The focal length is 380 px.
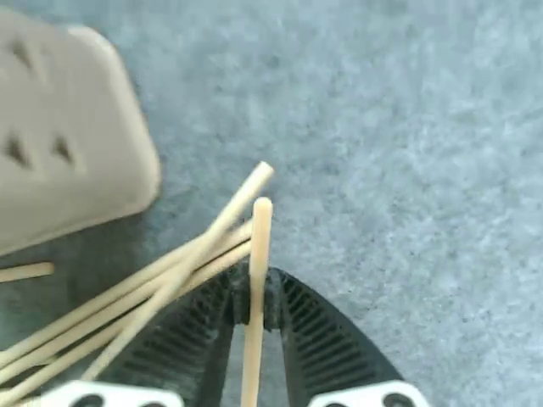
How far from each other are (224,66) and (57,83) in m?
0.054

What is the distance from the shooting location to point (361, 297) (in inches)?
5.83

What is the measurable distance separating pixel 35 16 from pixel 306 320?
152mm

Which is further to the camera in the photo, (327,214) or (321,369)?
(327,214)

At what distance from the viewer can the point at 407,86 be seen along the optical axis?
0.130m

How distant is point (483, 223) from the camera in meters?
0.135

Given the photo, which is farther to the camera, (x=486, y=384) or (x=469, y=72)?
(x=486, y=384)

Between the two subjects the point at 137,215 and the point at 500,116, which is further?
the point at 137,215

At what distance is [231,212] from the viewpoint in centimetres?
14.8

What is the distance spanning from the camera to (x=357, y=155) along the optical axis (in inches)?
5.40

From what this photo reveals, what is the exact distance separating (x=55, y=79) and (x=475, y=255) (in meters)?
0.148

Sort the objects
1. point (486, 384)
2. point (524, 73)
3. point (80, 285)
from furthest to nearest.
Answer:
point (80, 285) → point (486, 384) → point (524, 73)

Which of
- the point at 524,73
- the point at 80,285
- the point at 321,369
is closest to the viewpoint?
the point at 321,369

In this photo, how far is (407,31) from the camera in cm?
12.6

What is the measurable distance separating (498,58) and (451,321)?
0.094 metres

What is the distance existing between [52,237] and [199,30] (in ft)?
0.338

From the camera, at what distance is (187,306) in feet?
0.342

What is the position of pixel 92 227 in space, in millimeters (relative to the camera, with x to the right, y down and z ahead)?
(-79, 10, 161)

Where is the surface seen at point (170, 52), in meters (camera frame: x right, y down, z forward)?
(-0.041, -0.056, 0.141)

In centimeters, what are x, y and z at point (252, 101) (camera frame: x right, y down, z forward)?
(-1.1, -3.7, 14.0)

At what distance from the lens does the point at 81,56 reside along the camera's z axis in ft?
0.414

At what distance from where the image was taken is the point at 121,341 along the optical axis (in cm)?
16.3
